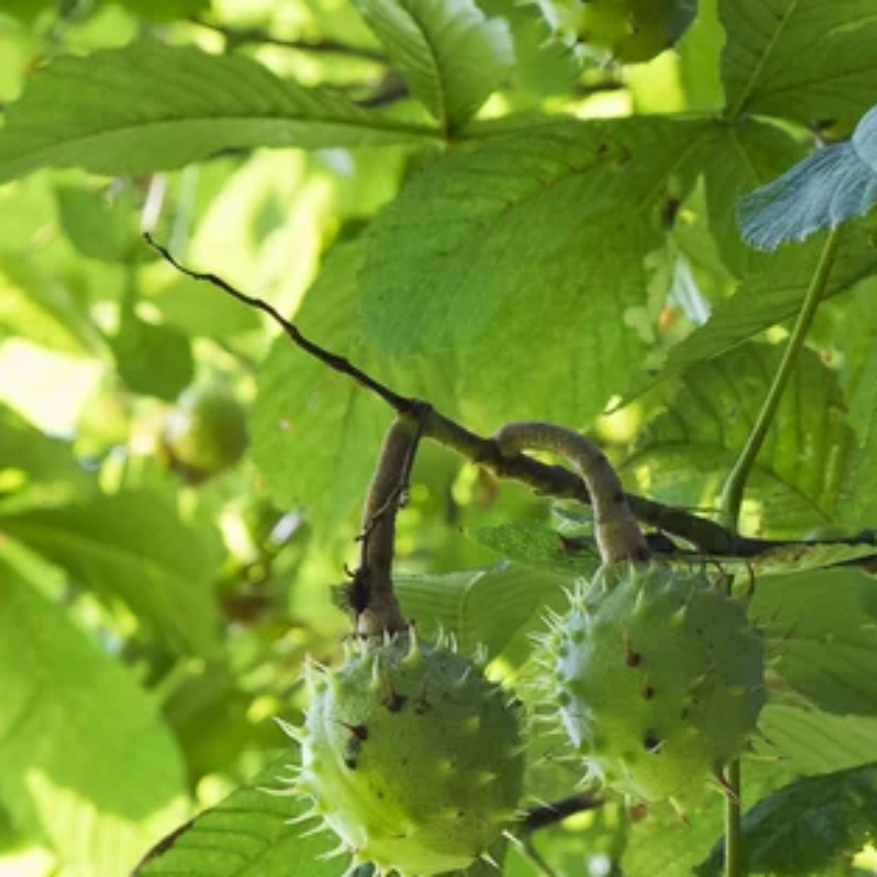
What's the depth of the spiny conker husk at pixel (410, 757) in this frame in centimeters? Format: JSON Answer: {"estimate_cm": 57.7}
How far back from the lens is pixel (460, 116) in centimeters? Format: JSON Answer: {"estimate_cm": 76.1}
Please report the distance between the lens and the brown woody branch at pixel (556, 477). (in centimeters) Format: JSON Answer: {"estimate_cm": 61.4}
How far does the camera sit from the sunlit leaf at pixel (175, 113) in centimeters? Format: JSON Answer: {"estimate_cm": 74.6}
Pixel (161, 141) and pixel (755, 836): which of them is farther from the lens? Format: JSON Answer: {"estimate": "pixel (161, 141)"}
From this vantage point, how far off is pixel (788, 651) in centimeters? Format: JSON Answer: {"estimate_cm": 68.4}
